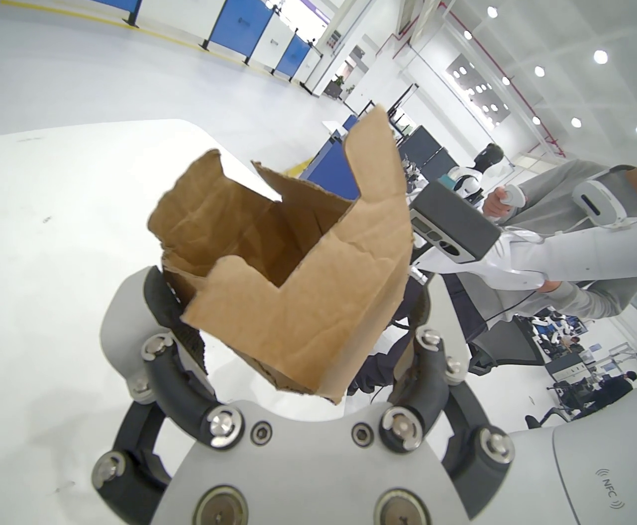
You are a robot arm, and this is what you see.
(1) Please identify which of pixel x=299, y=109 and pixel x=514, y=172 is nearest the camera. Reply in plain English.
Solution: From the camera's viewpoint, the closer of pixel x=299, y=109 and pixel x=514, y=172 is pixel x=299, y=109.
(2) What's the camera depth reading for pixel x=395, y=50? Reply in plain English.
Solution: By my estimate, pixel x=395, y=50 is 18.6 ft from the camera.
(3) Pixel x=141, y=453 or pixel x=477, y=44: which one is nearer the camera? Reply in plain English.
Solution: Of the two, pixel x=141, y=453 and pixel x=477, y=44, the one nearest the camera is pixel x=141, y=453.
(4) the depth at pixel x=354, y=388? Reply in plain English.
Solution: Pixel x=354, y=388 has a depth from the camera of 3.8 ft.
